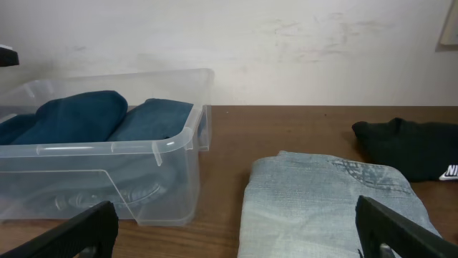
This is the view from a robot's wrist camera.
### Current distance from fingertips to the teal garment at column 79, row 118? Answer in cm. Digits only.
36.9

### Quick one: is the grey jeans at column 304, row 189 leftward of the tool tip? (Y/N)
N.

### How far forward must the end effector still travel before its fingertips come level with the grey jeans? Answer in cm. Digits only.
14.6

